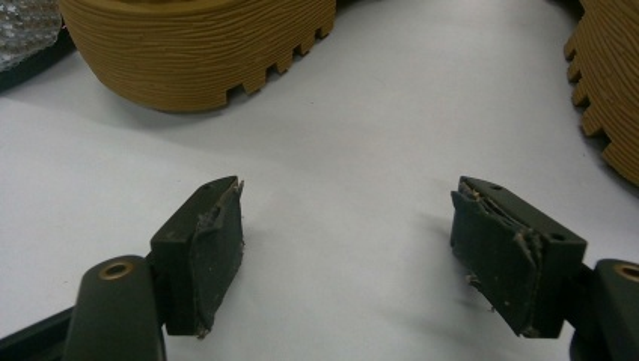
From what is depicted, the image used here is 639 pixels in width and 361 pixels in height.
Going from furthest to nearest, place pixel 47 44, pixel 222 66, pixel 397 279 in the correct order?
pixel 47 44, pixel 222 66, pixel 397 279

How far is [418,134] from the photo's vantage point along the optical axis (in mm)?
130

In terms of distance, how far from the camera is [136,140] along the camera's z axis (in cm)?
12.9

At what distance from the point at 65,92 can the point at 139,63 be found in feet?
0.200

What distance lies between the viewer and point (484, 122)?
0.134 meters

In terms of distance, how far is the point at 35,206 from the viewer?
11.3 cm

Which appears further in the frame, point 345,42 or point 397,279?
point 345,42

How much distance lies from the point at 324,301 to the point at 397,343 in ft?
0.074

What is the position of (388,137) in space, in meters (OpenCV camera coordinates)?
(0.027, -0.017, 0.130)

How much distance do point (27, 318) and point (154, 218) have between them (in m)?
0.042

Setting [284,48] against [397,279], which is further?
[284,48]

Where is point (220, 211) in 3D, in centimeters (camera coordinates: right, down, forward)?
(-2.2, 0.7, 7.4)

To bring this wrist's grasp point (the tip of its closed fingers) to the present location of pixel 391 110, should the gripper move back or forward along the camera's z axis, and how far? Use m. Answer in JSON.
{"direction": "forward", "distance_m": 0.025}

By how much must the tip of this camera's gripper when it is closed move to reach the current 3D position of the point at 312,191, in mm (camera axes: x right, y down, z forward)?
(-11, -2, 3)

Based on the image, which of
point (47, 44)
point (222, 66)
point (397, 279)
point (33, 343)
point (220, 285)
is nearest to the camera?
point (33, 343)

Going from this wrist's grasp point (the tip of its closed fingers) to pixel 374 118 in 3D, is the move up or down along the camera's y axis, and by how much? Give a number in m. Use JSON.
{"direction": "up", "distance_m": 0.032}

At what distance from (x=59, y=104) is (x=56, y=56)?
37 mm

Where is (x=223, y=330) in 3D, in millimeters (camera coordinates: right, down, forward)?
(-26, 42, 91)

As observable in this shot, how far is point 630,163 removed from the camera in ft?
0.363

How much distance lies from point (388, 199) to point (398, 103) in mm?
49

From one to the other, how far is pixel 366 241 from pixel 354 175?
26mm

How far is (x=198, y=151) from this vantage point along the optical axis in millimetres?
126

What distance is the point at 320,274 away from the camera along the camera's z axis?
0.100m

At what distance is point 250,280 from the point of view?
0.099 metres

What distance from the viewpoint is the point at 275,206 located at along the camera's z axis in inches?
4.43

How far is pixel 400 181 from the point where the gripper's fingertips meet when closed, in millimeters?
22

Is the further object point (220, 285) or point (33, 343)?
point (220, 285)
